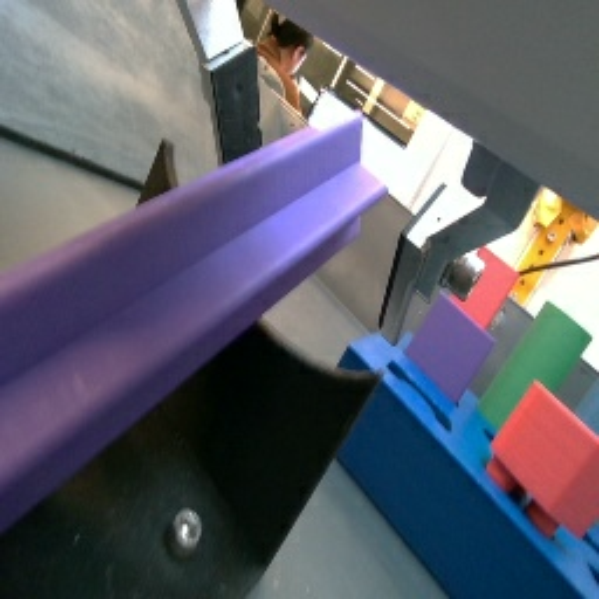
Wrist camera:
> How far does the camera sit from the point at (x=539, y=466)?
Roughly 20.4 cm
> Where along the depth axis is the point at (x=136, y=29), counting from the camera?
Roughly 36.0 cm
> camera to the point at (x=382, y=363) distance pls
Roughly 24.3 cm
